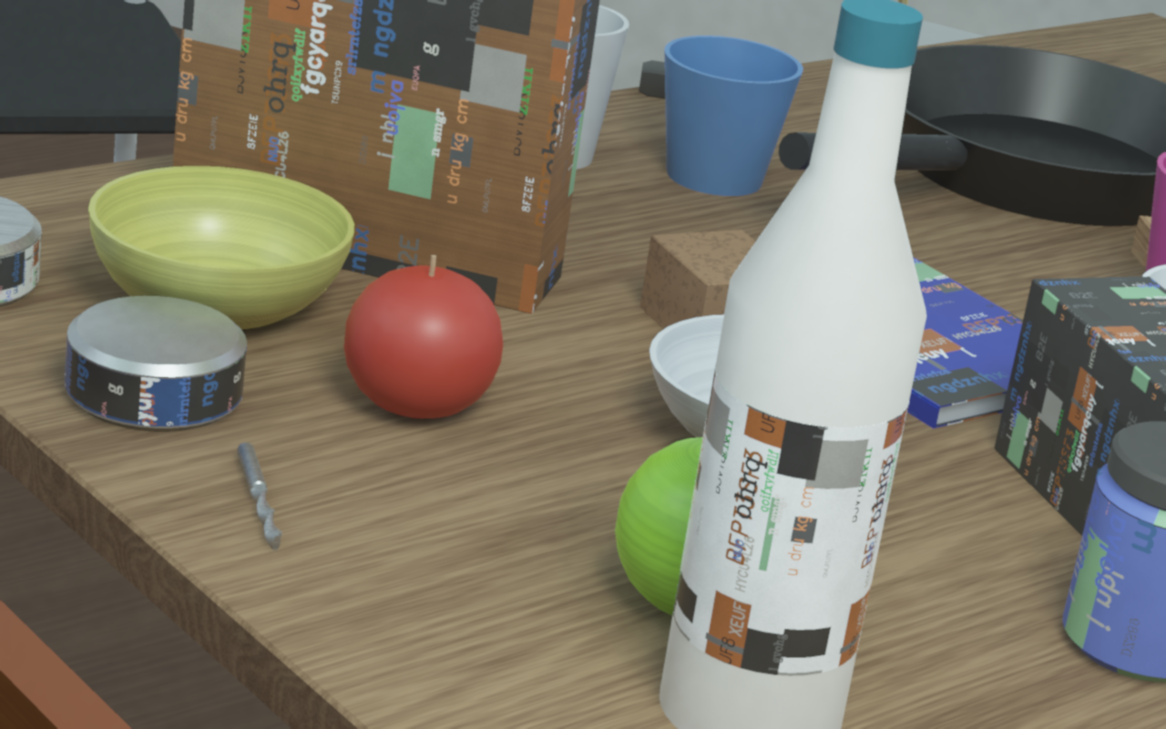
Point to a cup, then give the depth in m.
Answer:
[725, 113], 1.563 m

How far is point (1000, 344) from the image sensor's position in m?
1.410

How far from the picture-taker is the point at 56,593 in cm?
287.6

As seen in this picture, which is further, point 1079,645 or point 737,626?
point 1079,645

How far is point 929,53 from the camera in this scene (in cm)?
177.6

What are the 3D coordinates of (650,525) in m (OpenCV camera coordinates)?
(0.029, 0.068, 1.088)

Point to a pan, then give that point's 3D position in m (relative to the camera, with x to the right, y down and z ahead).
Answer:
(1030,124), at (0.310, -0.166, 1.788)

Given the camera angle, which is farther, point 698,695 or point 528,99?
point 528,99

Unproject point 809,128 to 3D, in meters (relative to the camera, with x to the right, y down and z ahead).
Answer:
(0.152, -0.158, 1.732)

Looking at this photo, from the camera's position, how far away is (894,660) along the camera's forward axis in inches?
43.95

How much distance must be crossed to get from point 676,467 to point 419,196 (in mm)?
345

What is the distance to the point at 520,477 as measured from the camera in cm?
122.4

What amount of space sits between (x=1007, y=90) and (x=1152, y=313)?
56.8 centimetres

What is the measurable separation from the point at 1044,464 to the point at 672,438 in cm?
18.3

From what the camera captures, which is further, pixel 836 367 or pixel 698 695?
pixel 698 695

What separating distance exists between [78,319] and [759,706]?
1.336ft

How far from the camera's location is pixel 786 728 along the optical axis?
1.027 meters

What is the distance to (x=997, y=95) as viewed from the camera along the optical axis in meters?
1.799

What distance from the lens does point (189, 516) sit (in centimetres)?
114.8
